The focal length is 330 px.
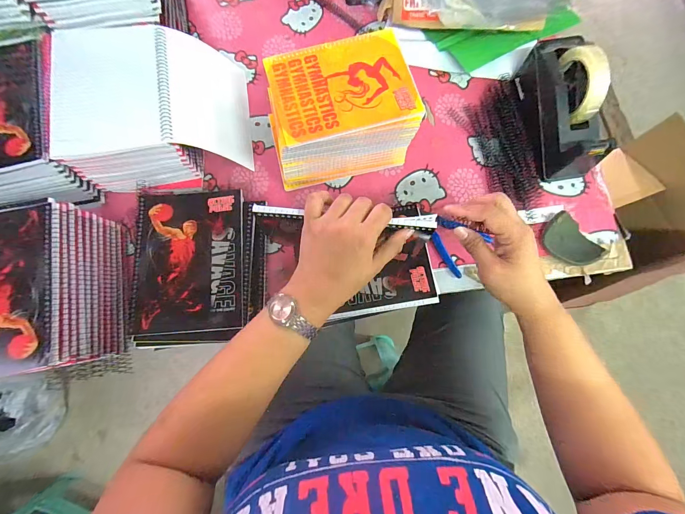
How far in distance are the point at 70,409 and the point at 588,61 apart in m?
1.613

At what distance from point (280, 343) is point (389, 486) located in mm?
151

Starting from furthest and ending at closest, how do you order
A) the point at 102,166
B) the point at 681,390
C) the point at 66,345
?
the point at 681,390, the point at 102,166, the point at 66,345

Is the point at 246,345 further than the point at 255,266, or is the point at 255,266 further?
the point at 255,266

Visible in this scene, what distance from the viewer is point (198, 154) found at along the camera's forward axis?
0.531m

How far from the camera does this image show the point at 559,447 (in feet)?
1.159

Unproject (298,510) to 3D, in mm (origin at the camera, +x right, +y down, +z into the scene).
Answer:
(-30, 176, 226)

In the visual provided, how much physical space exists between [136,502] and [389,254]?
303mm

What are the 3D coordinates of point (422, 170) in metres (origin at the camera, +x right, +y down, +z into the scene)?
(0.138, -0.149, 0.558)

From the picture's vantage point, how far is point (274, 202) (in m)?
0.552

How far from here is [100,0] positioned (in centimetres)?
45.0

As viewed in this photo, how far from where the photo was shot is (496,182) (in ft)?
1.781

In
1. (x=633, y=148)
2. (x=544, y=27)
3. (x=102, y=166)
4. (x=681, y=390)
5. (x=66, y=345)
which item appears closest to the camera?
(x=66, y=345)

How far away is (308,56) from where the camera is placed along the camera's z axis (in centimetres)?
47.3

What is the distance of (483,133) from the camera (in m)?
0.564

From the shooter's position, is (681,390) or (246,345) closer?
(246,345)

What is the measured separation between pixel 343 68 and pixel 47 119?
412mm

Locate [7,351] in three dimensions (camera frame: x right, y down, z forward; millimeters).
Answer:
(-384, 108, 374)

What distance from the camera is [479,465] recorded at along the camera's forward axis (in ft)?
0.863

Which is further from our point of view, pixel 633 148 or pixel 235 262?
pixel 633 148

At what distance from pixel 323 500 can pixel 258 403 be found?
11.5 centimetres

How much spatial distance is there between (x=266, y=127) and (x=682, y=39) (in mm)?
2031

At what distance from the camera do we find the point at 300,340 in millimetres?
333
